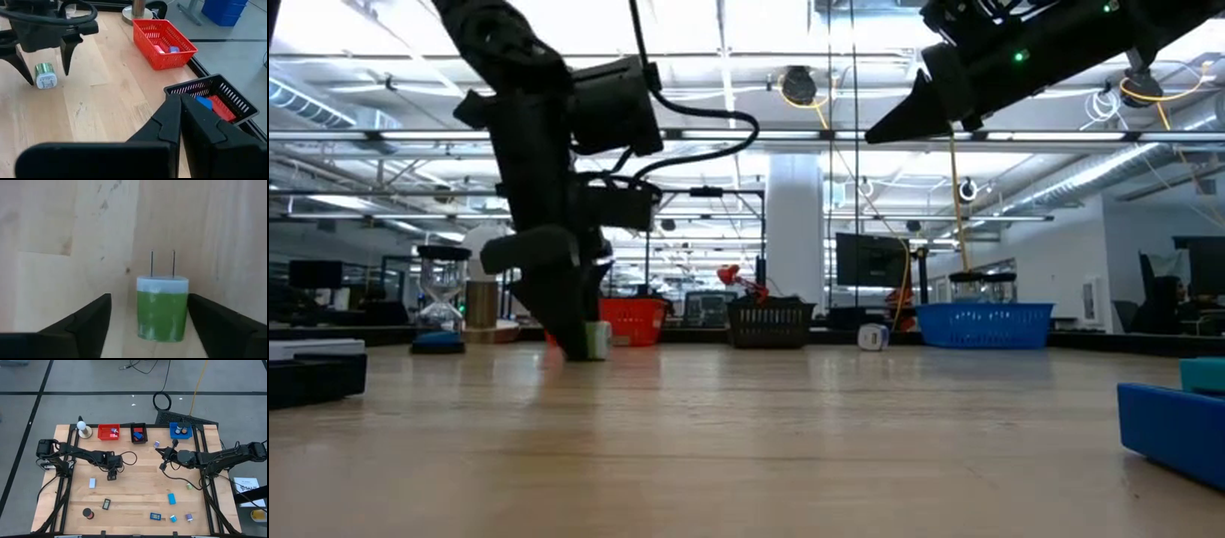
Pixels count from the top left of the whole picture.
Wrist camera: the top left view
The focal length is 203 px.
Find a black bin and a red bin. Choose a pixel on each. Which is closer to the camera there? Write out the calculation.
Black bin: pixel (218, 98), depth ≈ 43.2 cm
Red bin: pixel (165, 43), depth ≈ 56.9 cm
Depths: 43.2 < 56.9
Answer: black bin
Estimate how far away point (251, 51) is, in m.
2.794
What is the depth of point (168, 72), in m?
0.477
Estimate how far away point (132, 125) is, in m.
0.336
